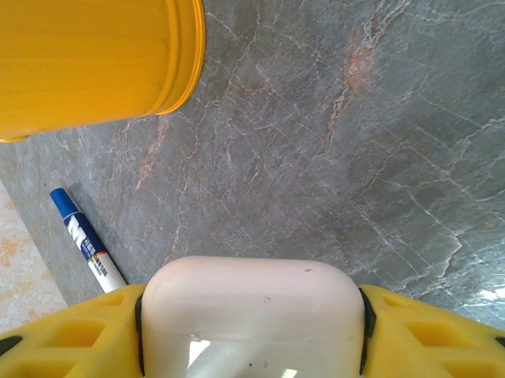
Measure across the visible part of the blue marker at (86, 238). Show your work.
True size ~ 1.9 cm
Edges: (77, 244), (95, 234)
Size in the image = sqrt((95 - 77)**2 + (244 - 234)**2) = 21 px
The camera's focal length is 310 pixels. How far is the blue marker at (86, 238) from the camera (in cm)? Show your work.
Distance from the camera = focal length * true size / size in the image = 310 * 1.9 / 21 = 28.0 cm
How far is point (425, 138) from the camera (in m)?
0.11
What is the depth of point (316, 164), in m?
0.14
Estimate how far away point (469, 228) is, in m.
0.11
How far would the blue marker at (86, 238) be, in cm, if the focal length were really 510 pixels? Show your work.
Distance from the camera = focal length * true size / size in the image = 510 * 1.9 / 21 = 46.1 cm
